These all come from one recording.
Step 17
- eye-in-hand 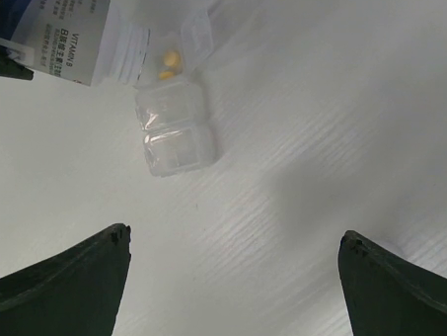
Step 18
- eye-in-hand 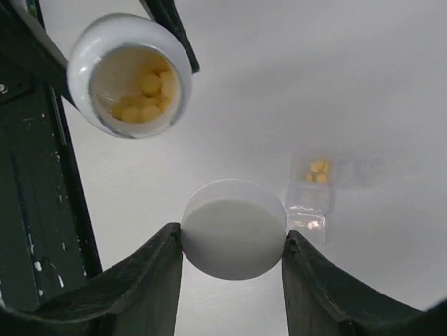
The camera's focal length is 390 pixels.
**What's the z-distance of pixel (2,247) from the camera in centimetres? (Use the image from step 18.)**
44.3 cm

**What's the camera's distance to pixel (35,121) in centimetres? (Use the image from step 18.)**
46.9 cm

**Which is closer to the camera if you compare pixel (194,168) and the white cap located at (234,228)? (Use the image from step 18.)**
the white cap located at (234,228)

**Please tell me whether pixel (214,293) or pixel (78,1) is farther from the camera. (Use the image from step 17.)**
pixel (214,293)

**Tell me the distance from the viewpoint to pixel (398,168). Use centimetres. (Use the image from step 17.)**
22.2 cm

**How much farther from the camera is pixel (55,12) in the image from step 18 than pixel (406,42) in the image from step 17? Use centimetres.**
27.8 cm

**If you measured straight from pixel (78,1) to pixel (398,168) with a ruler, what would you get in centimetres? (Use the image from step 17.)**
19.7 cm

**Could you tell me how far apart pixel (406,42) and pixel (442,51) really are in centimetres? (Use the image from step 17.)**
2.0 cm

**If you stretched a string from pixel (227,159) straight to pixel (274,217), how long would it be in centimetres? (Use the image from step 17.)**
5.0 cm

